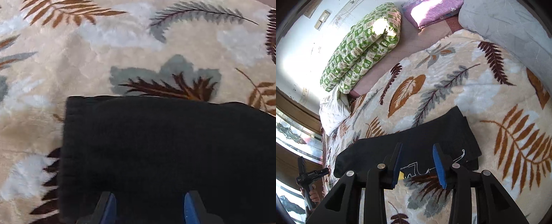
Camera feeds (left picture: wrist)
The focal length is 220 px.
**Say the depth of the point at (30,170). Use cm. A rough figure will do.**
19 cm

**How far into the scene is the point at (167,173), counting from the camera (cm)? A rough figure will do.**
19 cm

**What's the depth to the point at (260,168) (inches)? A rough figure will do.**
9 in

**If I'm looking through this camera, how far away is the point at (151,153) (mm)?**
197 mm

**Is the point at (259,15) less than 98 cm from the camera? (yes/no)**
yes

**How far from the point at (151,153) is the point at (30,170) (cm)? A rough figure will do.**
12 cm

